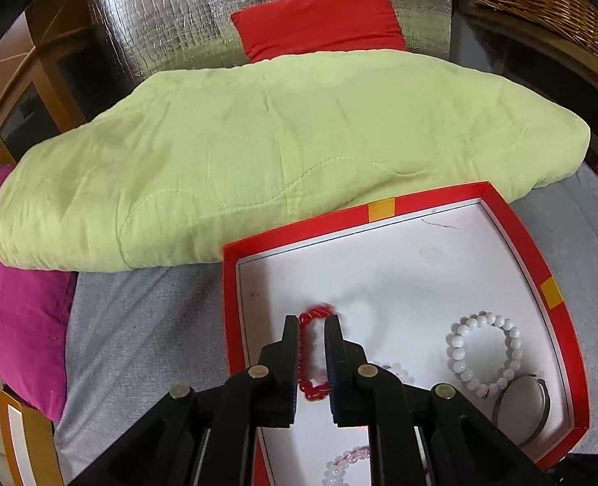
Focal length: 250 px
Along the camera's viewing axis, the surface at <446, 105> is 22.5 cm out.
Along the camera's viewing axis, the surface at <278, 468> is 12.7 cm out.
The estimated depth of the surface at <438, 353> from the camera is 15.0 cm.
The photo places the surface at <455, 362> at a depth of 14.2 cm.
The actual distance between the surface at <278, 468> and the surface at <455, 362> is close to 15.1 cm.
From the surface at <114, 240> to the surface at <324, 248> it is 18.1 cm.
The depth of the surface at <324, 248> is 21.7 cm.
